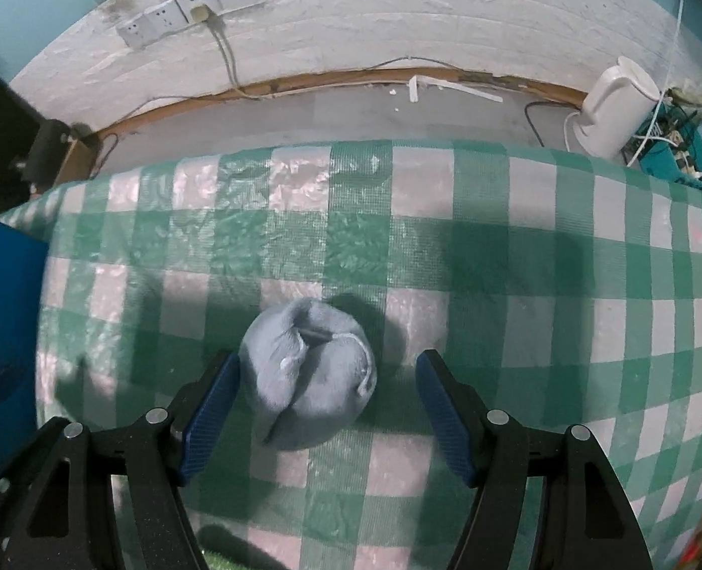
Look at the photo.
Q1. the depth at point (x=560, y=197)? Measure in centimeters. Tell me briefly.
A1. Its depth is about 13.6 cm.

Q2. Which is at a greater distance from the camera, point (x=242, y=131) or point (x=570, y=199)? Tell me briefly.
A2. Point (x=242, y=131) is the farther one.

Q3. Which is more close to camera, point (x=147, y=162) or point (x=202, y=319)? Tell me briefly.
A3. The nearer one is point (x=202, y=319).

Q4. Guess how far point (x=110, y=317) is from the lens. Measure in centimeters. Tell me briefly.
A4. 14.8 cm.

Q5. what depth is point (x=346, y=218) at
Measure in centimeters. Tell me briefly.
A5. 14.7 cm or so.

